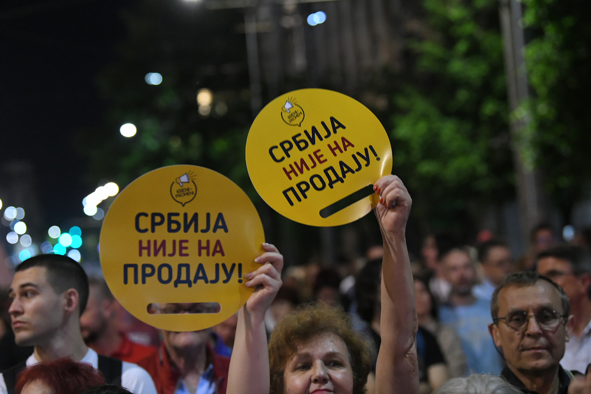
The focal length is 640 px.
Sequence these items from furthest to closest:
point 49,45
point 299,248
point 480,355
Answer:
point 299,248, point 49,45, point 480,355

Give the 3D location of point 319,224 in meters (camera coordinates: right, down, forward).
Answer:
(0.09, 0.11, 2.53)

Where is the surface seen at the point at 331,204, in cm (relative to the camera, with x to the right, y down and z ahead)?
(14, 3, 249)

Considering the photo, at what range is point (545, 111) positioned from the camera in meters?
8.52

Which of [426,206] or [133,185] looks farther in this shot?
[426,206]

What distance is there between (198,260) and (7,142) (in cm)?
153

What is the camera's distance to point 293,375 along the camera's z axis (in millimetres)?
2449

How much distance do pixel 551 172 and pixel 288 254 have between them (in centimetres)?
1228

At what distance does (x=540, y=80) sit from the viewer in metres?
8.18

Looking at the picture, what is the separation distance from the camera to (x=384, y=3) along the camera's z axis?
29.8m

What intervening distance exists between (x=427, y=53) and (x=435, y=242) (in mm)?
11205

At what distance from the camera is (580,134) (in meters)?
8.25

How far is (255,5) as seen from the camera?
53.1 ft

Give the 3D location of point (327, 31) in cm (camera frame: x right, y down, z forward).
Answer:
(182, -956, 3709)

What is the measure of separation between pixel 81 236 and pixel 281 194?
129ft

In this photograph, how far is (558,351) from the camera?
2.63m

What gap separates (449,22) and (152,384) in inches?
596

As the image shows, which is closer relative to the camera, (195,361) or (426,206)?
(195,361)

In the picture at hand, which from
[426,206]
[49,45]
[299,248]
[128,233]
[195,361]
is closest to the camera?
[128,233]

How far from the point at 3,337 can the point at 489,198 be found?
14473mm

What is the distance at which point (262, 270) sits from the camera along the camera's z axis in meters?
2.46

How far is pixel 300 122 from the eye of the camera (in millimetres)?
2557

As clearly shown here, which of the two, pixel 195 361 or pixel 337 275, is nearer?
pixel 195 361
